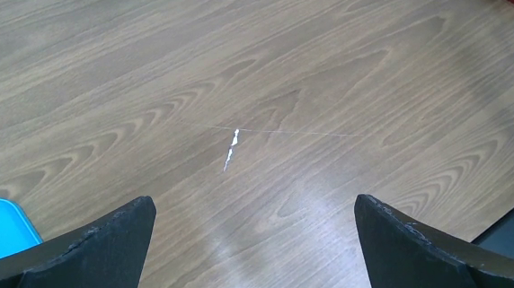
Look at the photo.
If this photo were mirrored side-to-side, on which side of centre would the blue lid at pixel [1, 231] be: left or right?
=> right
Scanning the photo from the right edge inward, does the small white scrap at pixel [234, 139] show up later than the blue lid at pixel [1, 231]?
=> no
